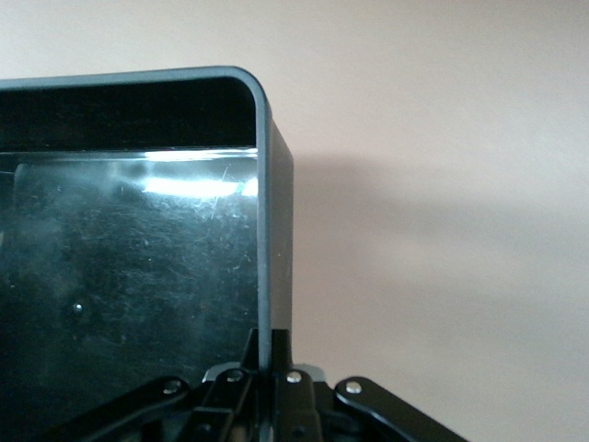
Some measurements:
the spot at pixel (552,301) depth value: 12 in
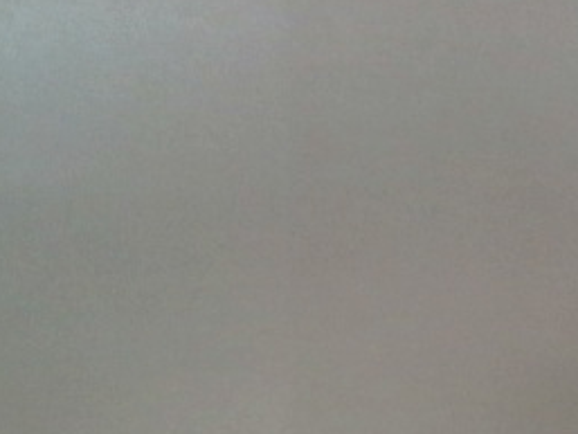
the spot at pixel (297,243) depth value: 23 in
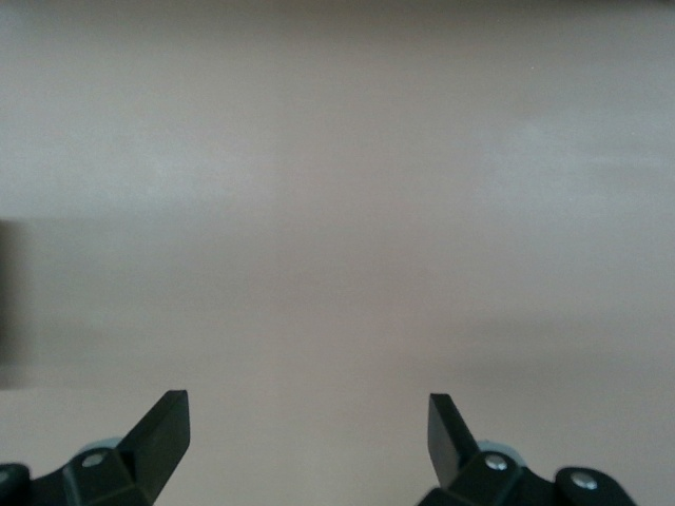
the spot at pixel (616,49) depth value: 22 in
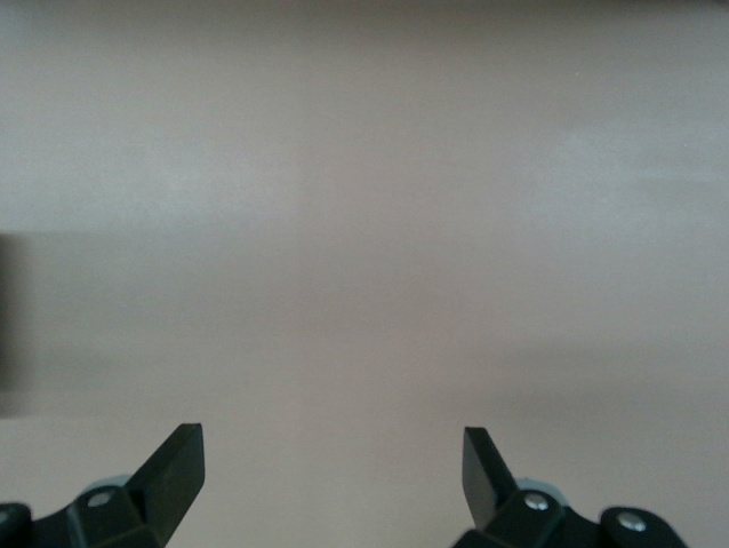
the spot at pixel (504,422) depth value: 23 in
